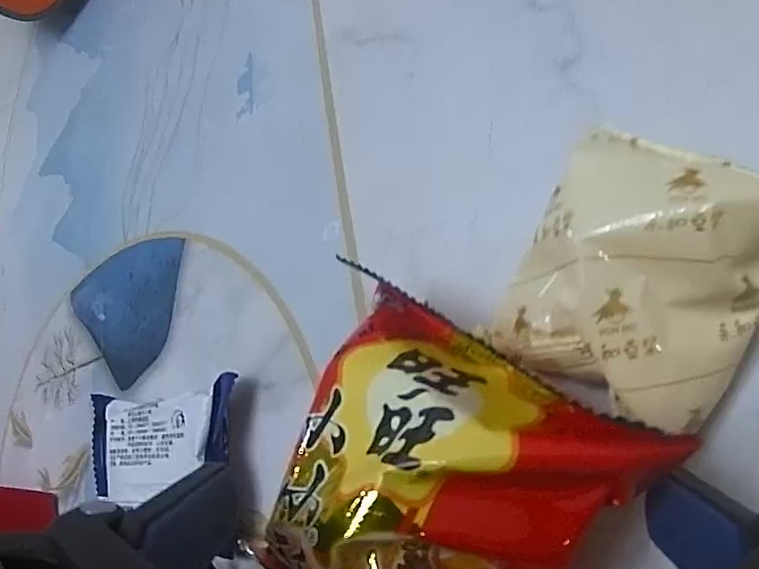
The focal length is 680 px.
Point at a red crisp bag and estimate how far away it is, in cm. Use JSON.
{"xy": [447, 484], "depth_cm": 13.1}
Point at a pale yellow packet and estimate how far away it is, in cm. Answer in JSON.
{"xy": [639, 290], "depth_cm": 14.7}
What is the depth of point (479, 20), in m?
0.228
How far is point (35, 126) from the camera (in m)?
0.397
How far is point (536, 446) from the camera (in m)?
0.127
